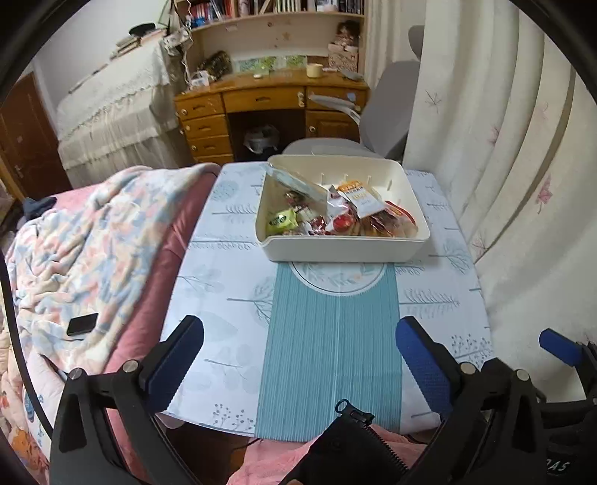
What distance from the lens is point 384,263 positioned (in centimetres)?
43.7

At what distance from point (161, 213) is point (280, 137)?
130.2 cm

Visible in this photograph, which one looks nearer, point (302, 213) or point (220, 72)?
point (302, 213)

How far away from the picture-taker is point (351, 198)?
0.438 meters

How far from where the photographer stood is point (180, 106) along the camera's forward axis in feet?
3.605

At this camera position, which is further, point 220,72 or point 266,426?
point 220,72

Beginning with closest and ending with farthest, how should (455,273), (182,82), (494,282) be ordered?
(494,282)
(455,273)
(182,82)

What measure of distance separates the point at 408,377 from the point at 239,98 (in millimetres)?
1459

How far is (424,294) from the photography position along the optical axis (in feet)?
1.301

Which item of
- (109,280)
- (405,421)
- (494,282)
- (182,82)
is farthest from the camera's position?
(182,82)

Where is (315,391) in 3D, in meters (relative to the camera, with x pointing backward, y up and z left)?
(-0.313, -0.216, -0.027)

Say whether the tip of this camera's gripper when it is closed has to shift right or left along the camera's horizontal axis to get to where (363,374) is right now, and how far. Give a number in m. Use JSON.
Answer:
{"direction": "right", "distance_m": 0.105}

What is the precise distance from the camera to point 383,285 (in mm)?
411

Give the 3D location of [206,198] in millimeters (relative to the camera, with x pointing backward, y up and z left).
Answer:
(-823, 210, 355)

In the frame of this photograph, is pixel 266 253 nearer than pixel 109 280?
Yes

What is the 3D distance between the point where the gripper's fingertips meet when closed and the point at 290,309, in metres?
0.271

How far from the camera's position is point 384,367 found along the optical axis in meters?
0.328

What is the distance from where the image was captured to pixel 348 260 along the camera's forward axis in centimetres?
42.6

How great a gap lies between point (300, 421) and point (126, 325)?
532 millimetres

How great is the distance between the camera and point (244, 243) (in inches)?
18.71

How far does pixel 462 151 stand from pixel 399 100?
36.4 cm

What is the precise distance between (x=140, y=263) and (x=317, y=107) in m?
1.171

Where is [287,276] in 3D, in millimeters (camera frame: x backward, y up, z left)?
(-429, -44, 19)

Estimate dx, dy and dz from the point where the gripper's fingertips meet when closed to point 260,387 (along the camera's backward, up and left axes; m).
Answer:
(-0.188, -0.178, 0.060)

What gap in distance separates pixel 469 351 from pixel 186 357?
1.540 ft

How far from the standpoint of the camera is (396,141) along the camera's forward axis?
0.652 m

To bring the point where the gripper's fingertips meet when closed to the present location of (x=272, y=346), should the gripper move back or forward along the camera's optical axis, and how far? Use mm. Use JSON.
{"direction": "forward", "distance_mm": 226}
